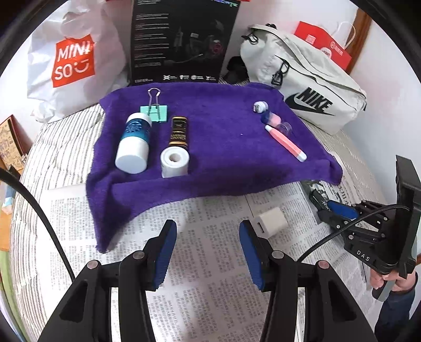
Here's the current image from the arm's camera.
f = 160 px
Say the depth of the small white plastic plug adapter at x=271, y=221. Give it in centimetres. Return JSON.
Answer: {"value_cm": 15}
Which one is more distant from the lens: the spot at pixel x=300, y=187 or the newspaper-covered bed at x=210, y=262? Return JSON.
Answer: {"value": "spot at pixel x=300, y=187"}
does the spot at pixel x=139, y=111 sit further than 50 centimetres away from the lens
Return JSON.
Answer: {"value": false}
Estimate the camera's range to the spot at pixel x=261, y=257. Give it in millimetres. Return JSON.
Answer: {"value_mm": 75}
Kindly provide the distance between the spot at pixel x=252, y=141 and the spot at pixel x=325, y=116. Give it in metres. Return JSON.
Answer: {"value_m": 0.26}
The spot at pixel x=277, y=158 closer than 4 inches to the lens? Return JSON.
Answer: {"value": false}
